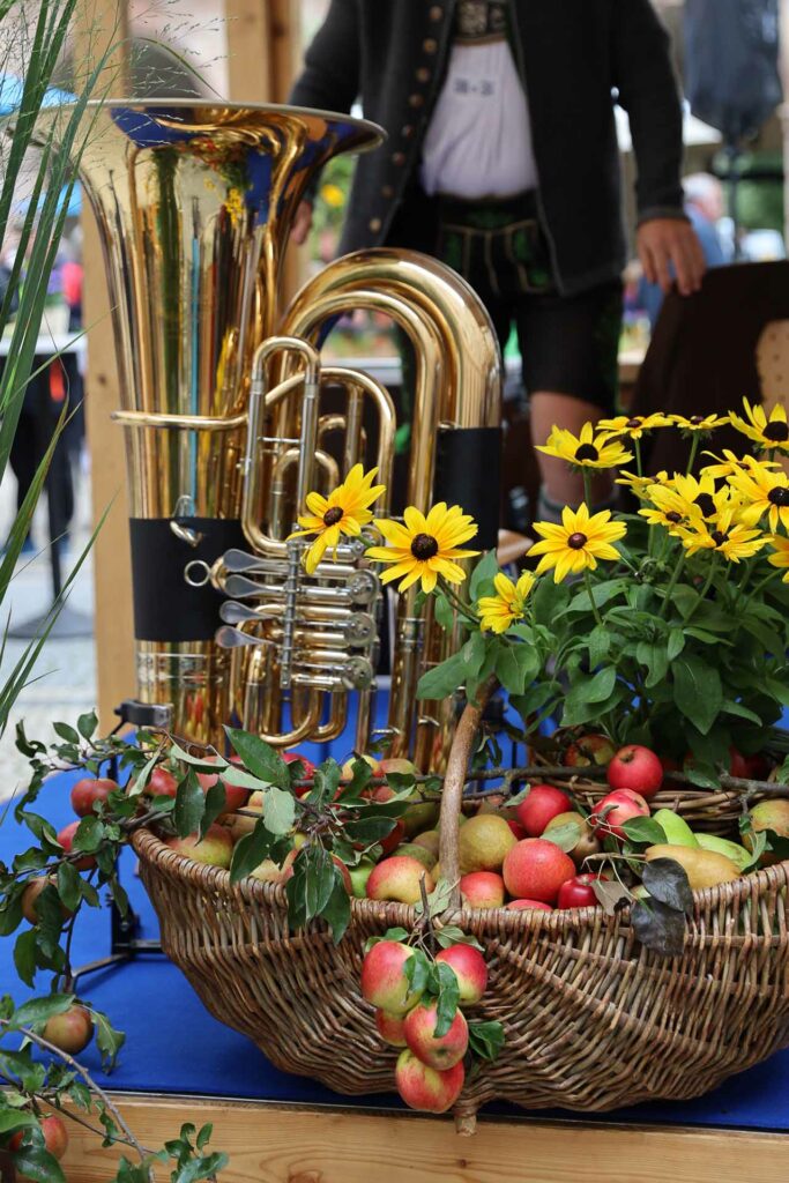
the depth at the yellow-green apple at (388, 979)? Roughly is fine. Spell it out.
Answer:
one hundred ninety-six centimetres
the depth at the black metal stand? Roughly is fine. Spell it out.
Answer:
two hundred fifty-nine centimetres
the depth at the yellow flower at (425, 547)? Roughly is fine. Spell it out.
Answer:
two hundred five centimetres
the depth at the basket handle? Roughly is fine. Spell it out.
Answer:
two hundred nine centimetres
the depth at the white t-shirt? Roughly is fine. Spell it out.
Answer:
three hundred twenty-six centimetres
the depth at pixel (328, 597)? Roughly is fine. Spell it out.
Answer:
two hundred forty-seven centimetres
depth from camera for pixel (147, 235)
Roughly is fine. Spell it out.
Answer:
two hundred fifty-six centimetres
